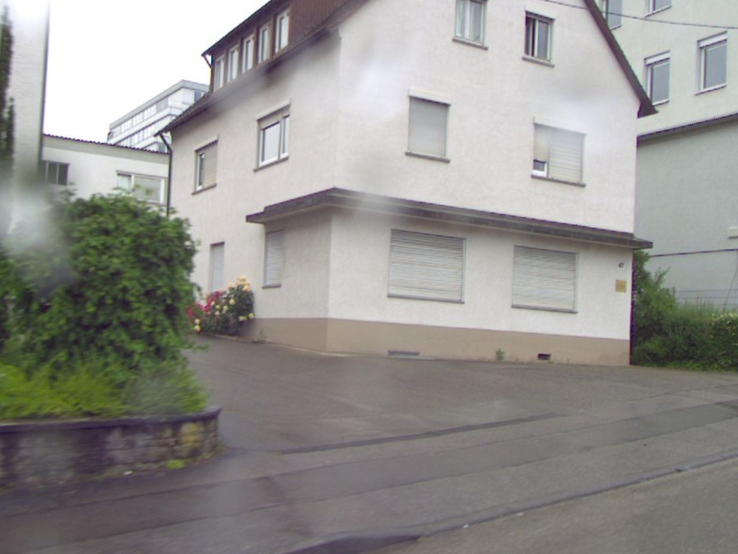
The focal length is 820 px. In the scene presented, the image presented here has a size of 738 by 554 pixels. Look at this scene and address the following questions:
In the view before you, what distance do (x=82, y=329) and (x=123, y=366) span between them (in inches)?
18.7

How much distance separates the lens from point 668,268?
24.8m

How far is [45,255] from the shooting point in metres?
6.65

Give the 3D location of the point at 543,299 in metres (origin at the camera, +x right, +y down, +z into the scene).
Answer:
(4.27, 0.56, 21.49)

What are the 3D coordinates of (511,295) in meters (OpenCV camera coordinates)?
(3.40, 0.47, 20.82)

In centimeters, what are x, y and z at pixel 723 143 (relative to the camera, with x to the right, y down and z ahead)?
(1105, -405, 2829)

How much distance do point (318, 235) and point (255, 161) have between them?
13.2 ft

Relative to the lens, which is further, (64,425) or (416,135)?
(416,135)

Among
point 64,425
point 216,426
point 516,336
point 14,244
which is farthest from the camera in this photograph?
point 516,336

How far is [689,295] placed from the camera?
2876cm

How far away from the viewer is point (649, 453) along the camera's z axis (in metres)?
9.14

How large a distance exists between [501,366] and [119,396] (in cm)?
1118

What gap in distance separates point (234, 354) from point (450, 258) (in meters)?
6.30

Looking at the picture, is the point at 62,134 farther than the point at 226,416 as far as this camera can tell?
Yes

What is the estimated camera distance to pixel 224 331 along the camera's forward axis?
21.2 meters

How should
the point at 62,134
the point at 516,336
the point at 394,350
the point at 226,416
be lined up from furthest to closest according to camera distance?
the point at 62,134
the point at 516,336
the point at 394,350
the point at 226,416

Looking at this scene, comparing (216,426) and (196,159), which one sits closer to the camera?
(216,426)

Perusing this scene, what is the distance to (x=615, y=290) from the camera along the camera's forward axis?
22911 mm

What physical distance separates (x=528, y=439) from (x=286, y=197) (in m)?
11.8

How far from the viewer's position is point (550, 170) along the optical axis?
21.8 m

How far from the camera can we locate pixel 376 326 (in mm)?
18547

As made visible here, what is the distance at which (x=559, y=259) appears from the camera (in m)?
21.8

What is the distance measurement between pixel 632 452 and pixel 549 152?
1372 centimetres
